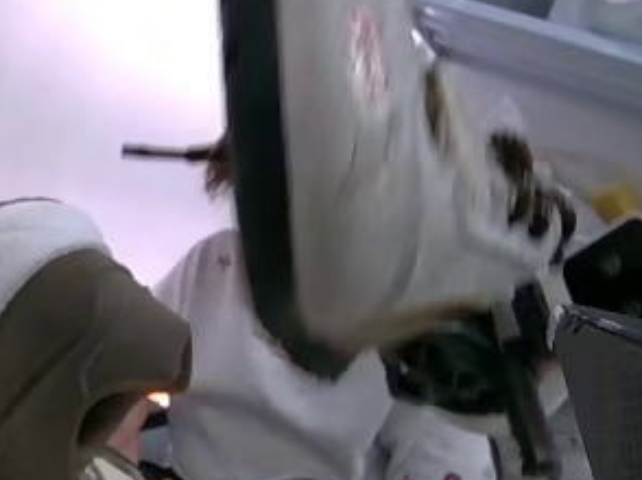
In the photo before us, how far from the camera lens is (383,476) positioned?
3.868ft

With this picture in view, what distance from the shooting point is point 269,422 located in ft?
3.831

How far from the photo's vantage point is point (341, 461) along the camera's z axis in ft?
3.797

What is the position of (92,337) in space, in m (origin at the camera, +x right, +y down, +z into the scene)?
(-0.089, 0.038, 0.325)

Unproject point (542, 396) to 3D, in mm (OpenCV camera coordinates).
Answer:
(69, 50, 285)

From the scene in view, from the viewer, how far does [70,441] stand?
0.325 meters

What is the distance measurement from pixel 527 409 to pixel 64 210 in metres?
0.200

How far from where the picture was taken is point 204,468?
46.67 inches

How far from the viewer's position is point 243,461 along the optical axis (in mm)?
1178

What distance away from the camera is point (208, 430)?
1.200 m

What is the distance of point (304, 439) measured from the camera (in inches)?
45.58

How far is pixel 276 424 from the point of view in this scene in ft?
3.819

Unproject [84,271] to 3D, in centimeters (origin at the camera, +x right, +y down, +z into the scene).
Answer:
(-9.6, 1.3, 33.8)
